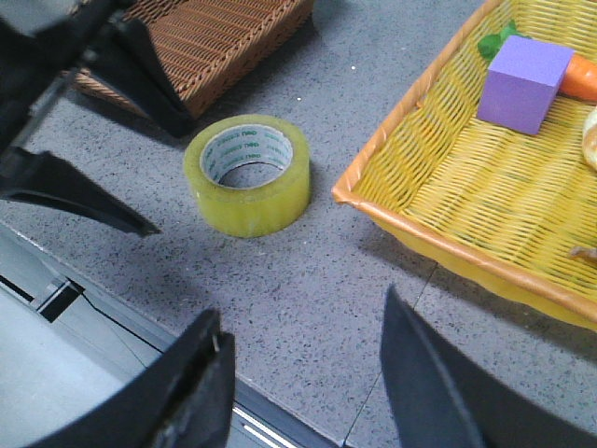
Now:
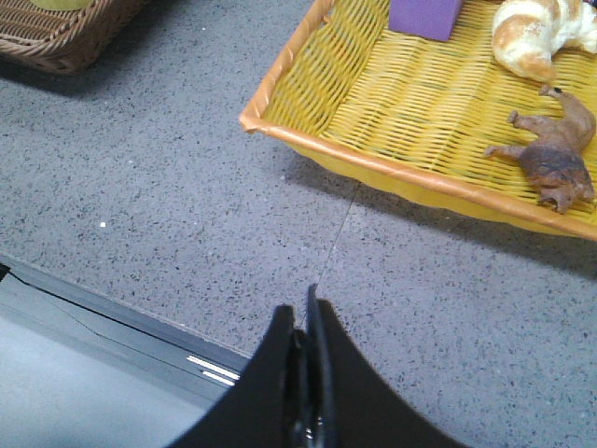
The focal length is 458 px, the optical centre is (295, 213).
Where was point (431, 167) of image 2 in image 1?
[512, 259]
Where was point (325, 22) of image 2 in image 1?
[417, 107]
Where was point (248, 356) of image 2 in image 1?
[310, 424]
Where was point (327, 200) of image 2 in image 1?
[402, 276]
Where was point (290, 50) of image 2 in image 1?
[384, 131]
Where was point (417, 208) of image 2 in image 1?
[494, 299]
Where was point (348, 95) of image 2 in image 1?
[431, 176]
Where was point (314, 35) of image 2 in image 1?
[407, 118]
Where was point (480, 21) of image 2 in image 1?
[570, 119]
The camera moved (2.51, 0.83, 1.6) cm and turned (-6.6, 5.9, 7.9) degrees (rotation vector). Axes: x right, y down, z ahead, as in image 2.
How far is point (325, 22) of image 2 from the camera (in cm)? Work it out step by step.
In image 1: (417, 107)
Lens distortion: small
With the camera's turn undone = (417, 107) rotated by (6.6, -5.9, -7.9) degrees = (352, 40)
Shift in x = 352 - 325 = 27 px
Pixels from centre = 352 - 295 = 57 px
Depth = (focal length * move right - pixels from centre * move ahead) / shift = (458 * 2.51 - 57 * 1.6) / 27 = (1149.58 - 91.2) / 27 = 1058.38 / 27 = 39.2 cm
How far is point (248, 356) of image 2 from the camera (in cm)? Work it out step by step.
In image 1: (310, 424)
Lens distortion: small
With the camera's turn undone = (310, 424) rotated by (6.6, -5.9, -7.9) degrees = (287, 362)
Shift in x = 287 - 248 = 39 px
Pixels from centre = 287 - 295 = -8 px
Depth = (focal length * move right - pixels from centre * move ahead) / shift = (458 * 2.51 - (-8) * 1.6) / 39 = (1149.58 - (-12.8)) / 39 = 1162.38 / 39 = 29.8 cm
